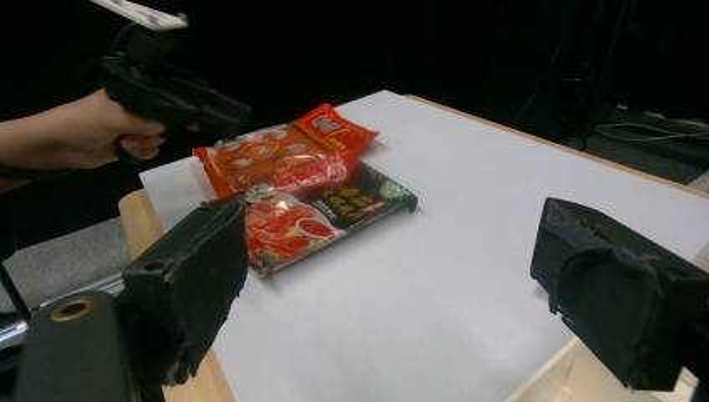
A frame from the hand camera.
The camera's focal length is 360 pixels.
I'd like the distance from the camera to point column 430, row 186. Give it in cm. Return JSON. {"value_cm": 46.7}
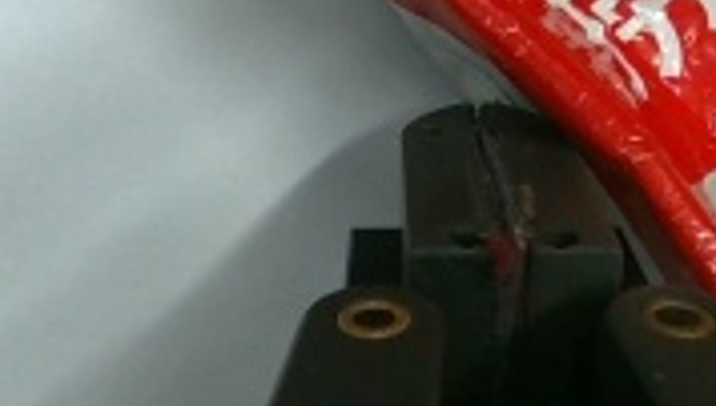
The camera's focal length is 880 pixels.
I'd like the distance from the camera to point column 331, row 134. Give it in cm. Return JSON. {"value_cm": 11.7}
